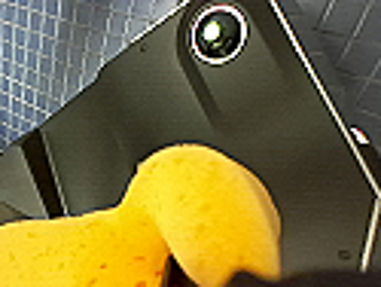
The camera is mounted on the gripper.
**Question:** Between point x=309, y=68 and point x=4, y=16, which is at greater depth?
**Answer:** point x=4, y=16

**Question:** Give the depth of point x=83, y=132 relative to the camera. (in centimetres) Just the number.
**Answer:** 41.1

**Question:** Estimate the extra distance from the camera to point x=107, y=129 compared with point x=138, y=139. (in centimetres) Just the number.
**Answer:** 6.3

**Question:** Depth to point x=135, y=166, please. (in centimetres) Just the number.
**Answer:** 33.4

